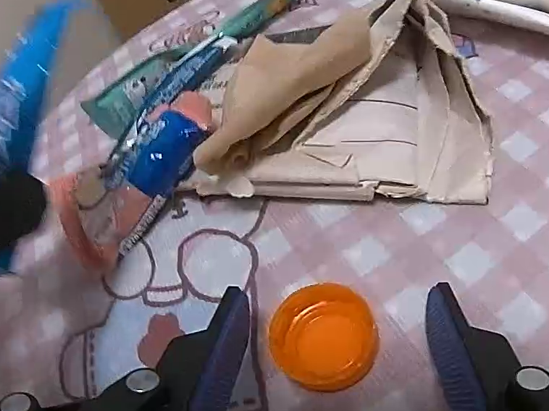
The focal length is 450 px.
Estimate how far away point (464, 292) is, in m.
0.129
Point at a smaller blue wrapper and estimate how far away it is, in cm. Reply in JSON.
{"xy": [162, 150], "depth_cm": 16.3}
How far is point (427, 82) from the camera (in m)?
0.181
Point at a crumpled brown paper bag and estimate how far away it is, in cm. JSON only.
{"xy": [372, 121], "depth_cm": 16.8}
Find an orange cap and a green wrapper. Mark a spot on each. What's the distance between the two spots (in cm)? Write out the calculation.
Orange cap: at (325, 338), depth ≈ 12.2 cm
Green wrapper: at (266, 8), depth ≈ 25.1 cm
Offset across the image ≈ 15.3 cm
Depth offset = 25.1 − 12.2 = 12.9 cm
Distance = √(offset across the image² + depth offset²) = √(15.3² + 12.9²) = 20.0 cm
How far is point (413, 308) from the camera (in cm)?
12.9
